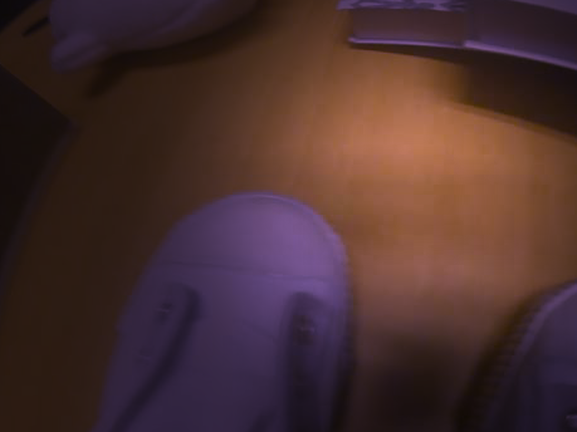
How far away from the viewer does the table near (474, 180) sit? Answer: Roughly 0.190 metres from the viewpoint.
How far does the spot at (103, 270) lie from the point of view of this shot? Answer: I'd say 0.207 metres.
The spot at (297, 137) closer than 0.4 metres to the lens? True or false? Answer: true
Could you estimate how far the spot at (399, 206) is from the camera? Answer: Close to 0.191 metres.
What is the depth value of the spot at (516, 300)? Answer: About 0.157 metres from the camera.
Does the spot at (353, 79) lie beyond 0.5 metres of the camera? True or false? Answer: false
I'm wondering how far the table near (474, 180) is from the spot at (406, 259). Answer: They're about 0.060 metres apart.
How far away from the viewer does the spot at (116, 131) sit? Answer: 0.260 metres from the camera.
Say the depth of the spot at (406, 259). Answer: That's 0.177 metres.
